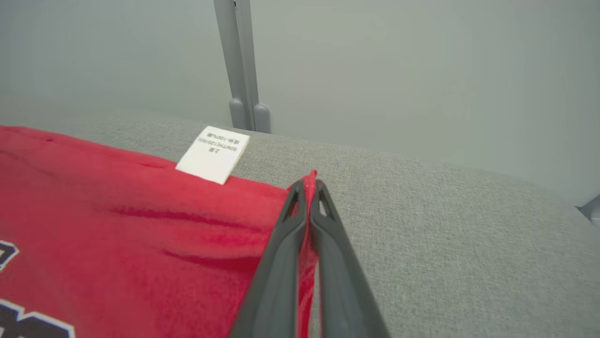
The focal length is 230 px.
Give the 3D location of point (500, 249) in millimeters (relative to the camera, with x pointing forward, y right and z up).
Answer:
(199, 178, -73)

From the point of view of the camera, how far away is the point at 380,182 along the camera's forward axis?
24.9 centimetres

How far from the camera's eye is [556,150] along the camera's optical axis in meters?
0.510

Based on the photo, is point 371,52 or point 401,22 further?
point 371,52

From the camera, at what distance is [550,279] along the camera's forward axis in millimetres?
183

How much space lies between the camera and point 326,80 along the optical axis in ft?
1.674

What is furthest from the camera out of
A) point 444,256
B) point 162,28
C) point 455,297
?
point 162,28

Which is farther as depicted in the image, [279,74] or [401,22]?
[279,74]

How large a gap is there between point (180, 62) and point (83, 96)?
0.415 metres

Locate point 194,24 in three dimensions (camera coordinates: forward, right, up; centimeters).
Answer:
(49.5, -22.9, 31.1)

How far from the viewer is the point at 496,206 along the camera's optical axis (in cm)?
23.9

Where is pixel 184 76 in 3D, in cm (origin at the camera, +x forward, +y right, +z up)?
(59.0, -29.7, 23.3)

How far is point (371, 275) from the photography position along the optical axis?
0.567 feet

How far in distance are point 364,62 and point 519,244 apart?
39.4 centimetres

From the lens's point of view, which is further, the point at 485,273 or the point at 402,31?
the point at 402,31

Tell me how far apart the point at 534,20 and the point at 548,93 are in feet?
0.514

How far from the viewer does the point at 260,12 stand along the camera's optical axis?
1.460 feet

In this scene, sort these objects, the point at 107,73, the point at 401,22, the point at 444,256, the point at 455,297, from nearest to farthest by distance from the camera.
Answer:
the point at 455,297 → the point at 444,256 → the point at 401,22 → the point at 107,73

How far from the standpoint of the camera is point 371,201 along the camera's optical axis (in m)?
0.227

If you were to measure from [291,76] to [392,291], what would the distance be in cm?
46.9

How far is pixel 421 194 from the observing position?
0.241 metres

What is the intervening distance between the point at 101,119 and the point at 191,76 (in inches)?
12.90

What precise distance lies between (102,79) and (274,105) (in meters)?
0.519
